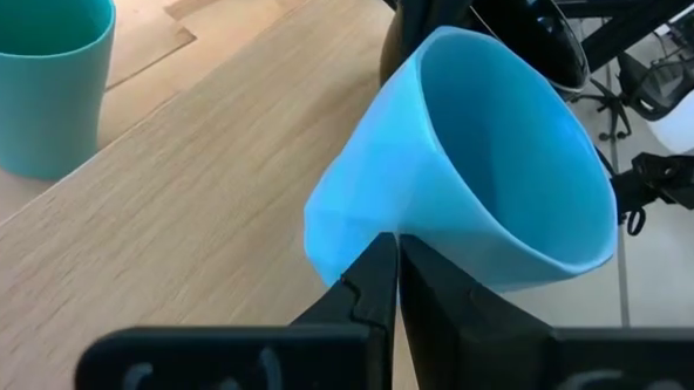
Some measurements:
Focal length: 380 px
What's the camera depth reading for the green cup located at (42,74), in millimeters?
Around 172 millimetres

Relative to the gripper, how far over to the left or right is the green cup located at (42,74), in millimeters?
157 millimetres to the left

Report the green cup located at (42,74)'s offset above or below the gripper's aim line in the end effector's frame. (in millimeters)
44 millimetres up

